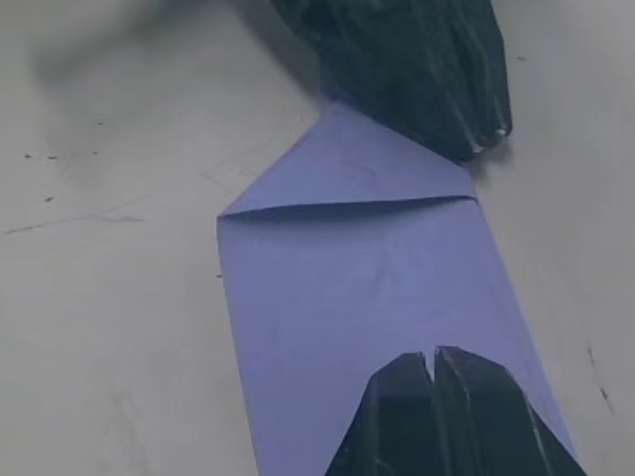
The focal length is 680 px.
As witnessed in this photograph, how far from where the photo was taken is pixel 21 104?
0.464 ft

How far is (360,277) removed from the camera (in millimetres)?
115

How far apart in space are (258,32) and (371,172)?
45 millimetres

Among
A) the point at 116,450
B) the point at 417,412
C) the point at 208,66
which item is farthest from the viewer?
the point at 208,66

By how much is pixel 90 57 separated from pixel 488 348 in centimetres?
10.0

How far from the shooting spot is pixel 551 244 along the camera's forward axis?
11.9cm

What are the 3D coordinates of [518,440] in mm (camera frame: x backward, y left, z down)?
(-68, -21, 21)

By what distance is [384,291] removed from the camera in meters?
0.113

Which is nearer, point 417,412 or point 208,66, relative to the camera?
point 417,412

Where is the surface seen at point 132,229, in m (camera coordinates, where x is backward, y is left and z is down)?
(-0.123, 0.032, -0.001)

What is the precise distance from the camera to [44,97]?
142 millimetres

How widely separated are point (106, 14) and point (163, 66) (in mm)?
20

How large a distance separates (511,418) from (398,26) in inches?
2.69

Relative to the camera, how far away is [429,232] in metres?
0.118

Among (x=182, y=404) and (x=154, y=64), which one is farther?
(x=154, y=64)

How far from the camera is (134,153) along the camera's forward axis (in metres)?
0.133

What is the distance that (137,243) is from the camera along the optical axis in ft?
0.399

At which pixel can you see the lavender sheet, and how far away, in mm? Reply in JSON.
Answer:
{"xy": [376, 279], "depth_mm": 114}
